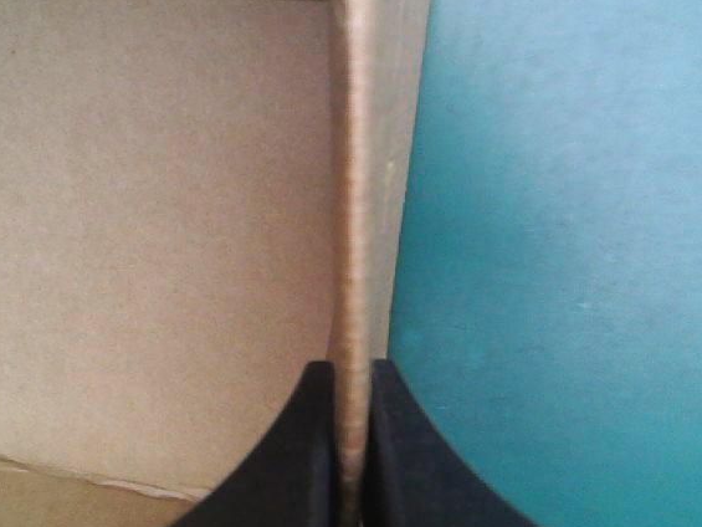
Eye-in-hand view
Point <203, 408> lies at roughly 22 cm from the camera.
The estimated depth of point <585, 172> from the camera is 18 cm.
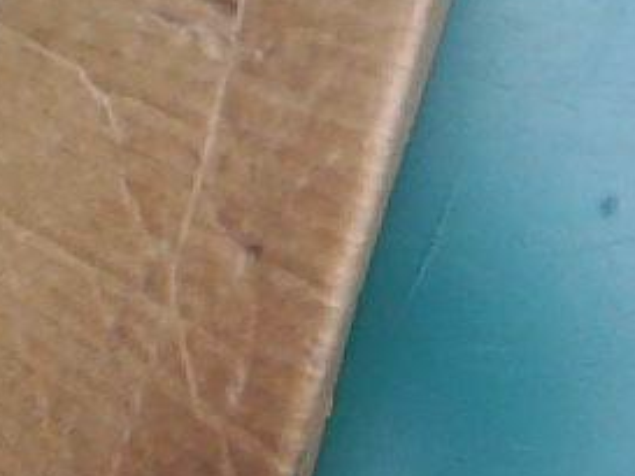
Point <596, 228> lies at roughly 24 cm from the camera.
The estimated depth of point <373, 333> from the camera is 25 cm.
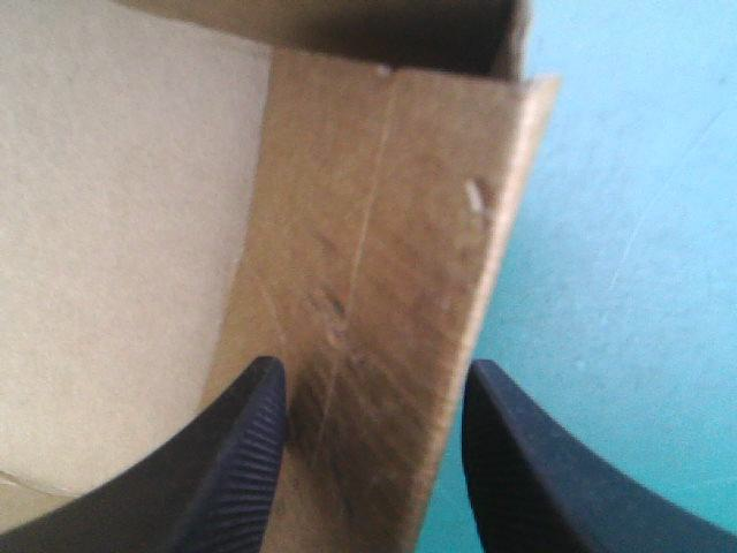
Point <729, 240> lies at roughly 18 cm from the camera.
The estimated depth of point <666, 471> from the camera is 19 cm.
